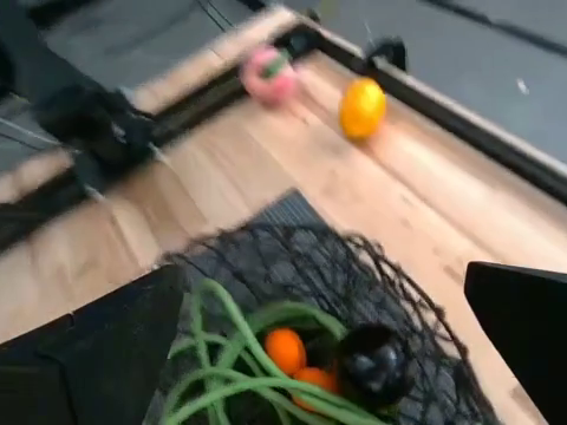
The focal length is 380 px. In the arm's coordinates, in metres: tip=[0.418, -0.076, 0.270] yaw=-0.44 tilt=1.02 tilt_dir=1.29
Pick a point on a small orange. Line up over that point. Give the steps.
Small orange: at (285, 346)
Where the gripper would land: (381, 407)
Offset right in the picture ≈ -0.076 m
Offset up in the picture ≈ 0.053 m
Picture right, in the arm's axes = (cos(yaw), sin(yaw)) = (cos(-0.44), sin(-0.44)) = (0.905, -0.426)
Picture up, in the arm's axes = (-sin(yaw), cos(yaw)) = (0.426, 0.905)
Move = offset right × picture right + offset up × picture up = -0.076 × (0.905, -0.426) + 0.053 × (0.426, 0.905) = (-0.046, 0.080) m
Target = tip + move = (0.418, -0.076) + (-0.046, 0.080) = (0.372, 0.004) m
Distance to move = √((-0.046)² + 0.080²) = 0.092 m
Lined up to begin with (within 0.02 m)? 0.092 ≥ 0.02, so no
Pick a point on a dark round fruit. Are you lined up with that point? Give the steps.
Dark round fruit: at (373, 354)
Where the gripper would land: (381, 407)
Offset right in the picture ≈ 0.000 m
Offset up in the picture ≈ 0.033 m
Picture right, in the arm's axes = (cos(yaw), sin(yaw)) = (cos(-0.44), sin(-0.44)) = (0.905, -0.426)
Picture up, in the arm's axes = (-sin(yaw), cos(yaw)) = (0.426, 0.905)
Move = offset right × picture right + offset up × picture up = 0.000 × (0.905, -0.426) + 0.033 × (0.426, 0.905) = (0.014, 0.030) m
Target = tip + move = (0.418, -0.076) + (0.014, 0.030) = (0.432, -0.046) m
Distance to move = √(0.014² + 0.030²) = 0.033 m
Lined up (within 0.02 m)? 0.033 ≥ 0.02, so no
